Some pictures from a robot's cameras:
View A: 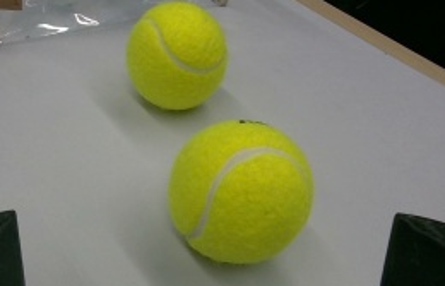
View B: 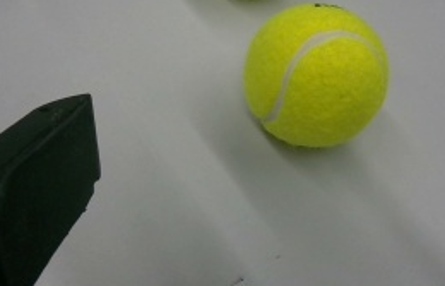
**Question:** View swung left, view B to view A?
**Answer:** No

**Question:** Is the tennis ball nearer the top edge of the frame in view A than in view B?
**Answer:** No

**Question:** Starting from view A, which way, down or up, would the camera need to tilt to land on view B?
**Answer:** Down

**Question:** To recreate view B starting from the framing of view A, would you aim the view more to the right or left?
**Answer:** Left

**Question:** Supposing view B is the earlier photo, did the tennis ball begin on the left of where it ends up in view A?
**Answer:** No

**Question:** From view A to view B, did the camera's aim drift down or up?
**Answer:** Down

